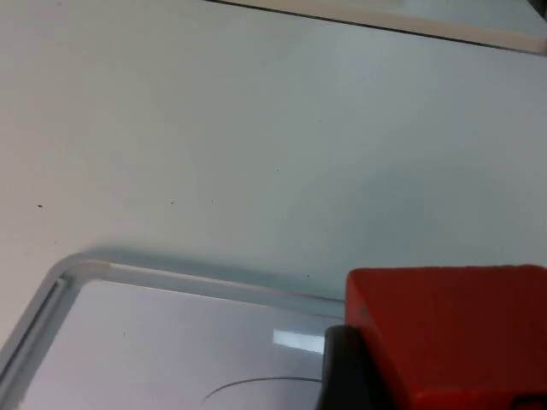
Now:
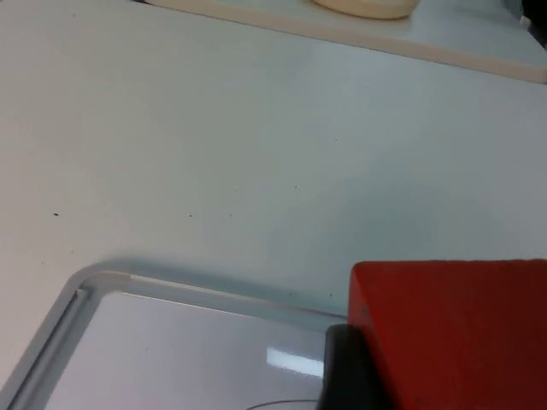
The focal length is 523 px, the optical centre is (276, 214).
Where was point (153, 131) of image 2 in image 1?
[136, 120]
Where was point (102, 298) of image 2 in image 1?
[82, 286]
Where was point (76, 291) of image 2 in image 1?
[56, 281]
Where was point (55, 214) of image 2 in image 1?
[39, 206]
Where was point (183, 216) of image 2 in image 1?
[164, 204]
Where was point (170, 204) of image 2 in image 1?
[151, 193]
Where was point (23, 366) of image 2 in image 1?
[5, 353]
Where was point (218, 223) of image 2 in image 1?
[198, 210]
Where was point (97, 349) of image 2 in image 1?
[76, 336]
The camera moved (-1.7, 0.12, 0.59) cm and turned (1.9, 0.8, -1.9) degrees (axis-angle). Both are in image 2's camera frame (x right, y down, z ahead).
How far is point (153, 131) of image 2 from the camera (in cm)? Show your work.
In image 1: (136, 120)
Lens distortion: small
With the camera's turn undone = (136, 120) rotated by (-1.9, -0.8, 1.9) degrees = (132, 133)
Shift in x = 132 - 153 = -21 px
Pixels from centre = 132 - 276 = -144 px
Depth = (focal length × move right - pixels from centre × move ahead) / shift = (523 × (-1.7) - (-144) × 0.59) / (-21) = (-889.1 - (-84.96)) / (-21) = -804.14 / (-21) = 38.3 cm
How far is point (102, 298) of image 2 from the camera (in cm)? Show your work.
In image 1: (82, 286)
Lens distortion: small
With the camera's turn undone = (82, 286) rotated by (-1.9, -0.8, 1.9) degrees = (70, 298)
Shift in x = 70 - 102 = -32 px
Pixels from centre = 70 - 276 = -206 px
Depth = (focal length × move right - pixels from centre × move ahead) / shift = (523 × (-1.7) - (-206) × 0.59) / (-32) = (-889.1 - (-121.54)) / (-32) = -767.56 / (-32) = 24.0 cm
